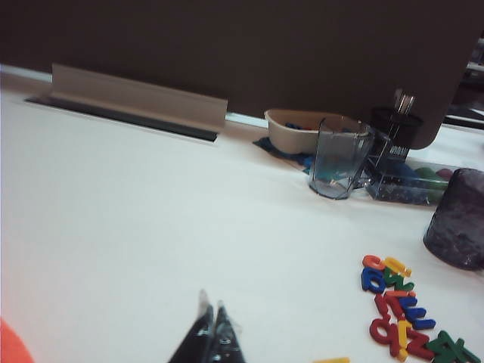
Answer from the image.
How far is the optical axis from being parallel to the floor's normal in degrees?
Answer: about 62°
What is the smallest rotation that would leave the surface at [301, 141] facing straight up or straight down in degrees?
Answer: about 69°
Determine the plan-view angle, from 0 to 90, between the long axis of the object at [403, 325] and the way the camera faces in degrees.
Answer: about 27°
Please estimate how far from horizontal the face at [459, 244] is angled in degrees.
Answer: about 86°
